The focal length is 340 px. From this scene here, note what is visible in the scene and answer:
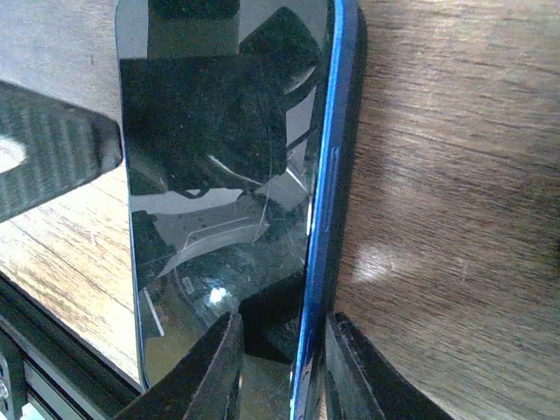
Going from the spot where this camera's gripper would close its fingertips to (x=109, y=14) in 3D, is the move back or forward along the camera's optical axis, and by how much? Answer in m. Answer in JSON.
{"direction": "forward", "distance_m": 0.026}

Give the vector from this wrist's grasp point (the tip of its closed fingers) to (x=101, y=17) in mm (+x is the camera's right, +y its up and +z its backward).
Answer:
(-66, 105, -28)

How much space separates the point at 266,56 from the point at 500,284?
72mm

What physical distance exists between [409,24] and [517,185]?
4.2 cm

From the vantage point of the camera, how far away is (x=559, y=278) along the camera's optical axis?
7.0cm

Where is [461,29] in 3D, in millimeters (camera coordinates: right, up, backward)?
(38, 37, -70)

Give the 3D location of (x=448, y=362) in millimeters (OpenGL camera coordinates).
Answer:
(43, -39, -86)

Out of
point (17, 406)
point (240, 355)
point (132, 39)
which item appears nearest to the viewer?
point (240, 355)

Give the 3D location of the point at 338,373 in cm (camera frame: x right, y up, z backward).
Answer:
(1.1, -3.0, -6.2)

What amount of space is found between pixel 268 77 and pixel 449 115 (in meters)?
0.04

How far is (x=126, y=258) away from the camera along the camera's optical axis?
150 mm

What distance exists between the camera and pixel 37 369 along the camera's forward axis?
235 mm

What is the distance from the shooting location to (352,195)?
0.294ft

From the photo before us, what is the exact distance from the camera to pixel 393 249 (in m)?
0.09

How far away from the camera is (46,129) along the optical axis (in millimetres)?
77

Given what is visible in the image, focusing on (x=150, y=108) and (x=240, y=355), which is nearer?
(x=240, y=355)

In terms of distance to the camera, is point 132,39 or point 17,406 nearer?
point 132,39

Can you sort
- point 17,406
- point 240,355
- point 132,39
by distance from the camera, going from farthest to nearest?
point 17,406
point 132,39
point 240,355

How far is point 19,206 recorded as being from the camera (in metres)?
0.08

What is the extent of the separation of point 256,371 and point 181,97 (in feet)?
0.21

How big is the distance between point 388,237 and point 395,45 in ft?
0.15

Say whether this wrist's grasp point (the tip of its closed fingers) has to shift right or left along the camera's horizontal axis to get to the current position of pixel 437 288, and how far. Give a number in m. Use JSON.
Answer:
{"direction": "right", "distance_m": 0.038}

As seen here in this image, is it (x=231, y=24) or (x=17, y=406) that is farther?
(x=17, y=406)

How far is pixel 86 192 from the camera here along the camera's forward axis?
6.08 inches

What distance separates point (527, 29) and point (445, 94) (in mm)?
17

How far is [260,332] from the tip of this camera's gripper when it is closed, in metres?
0.01

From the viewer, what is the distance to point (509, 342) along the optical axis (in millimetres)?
78
